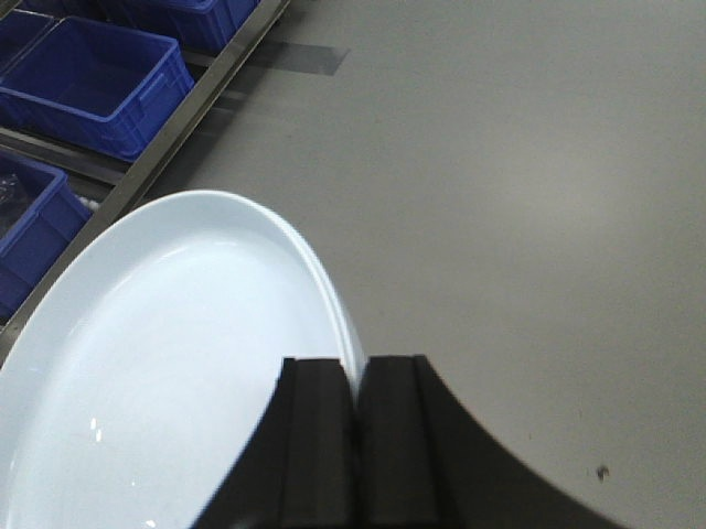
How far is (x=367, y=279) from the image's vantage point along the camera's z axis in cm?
137.8

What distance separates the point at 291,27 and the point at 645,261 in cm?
152.2

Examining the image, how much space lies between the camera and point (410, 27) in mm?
1876

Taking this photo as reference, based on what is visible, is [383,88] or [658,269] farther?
[383,88]

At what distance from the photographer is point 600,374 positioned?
1.124 m

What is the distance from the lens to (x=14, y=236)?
114.4cm

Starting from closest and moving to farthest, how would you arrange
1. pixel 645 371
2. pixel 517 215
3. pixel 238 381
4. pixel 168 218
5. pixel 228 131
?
pixel 238 381
pixel 168 218
pixel 645 371
pixel 517 215
pixel 228 131

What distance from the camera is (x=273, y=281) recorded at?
0.594 ft

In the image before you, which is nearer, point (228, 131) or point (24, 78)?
point (24, 78)

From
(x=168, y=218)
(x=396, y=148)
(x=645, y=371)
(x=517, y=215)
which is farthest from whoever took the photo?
(x=396, y=148)

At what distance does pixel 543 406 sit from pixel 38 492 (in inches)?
42.13

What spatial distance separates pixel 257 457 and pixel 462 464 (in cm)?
3.0

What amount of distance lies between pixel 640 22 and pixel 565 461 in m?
1.253

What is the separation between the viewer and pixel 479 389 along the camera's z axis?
1.156 m

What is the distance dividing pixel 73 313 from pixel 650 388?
1151 millimetres

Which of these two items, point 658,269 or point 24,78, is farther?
point 24,78

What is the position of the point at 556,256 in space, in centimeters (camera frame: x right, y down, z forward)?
(46.9, 2.3, 127.1)

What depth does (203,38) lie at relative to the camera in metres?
1.653

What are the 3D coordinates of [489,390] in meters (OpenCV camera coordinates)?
(0.284, 0.303, 1.149)

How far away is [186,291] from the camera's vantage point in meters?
0.201

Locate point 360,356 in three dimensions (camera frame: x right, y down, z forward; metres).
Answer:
(0.001, 0.024, 0.117)

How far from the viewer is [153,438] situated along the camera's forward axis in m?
0.185

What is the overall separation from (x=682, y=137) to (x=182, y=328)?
1.480m
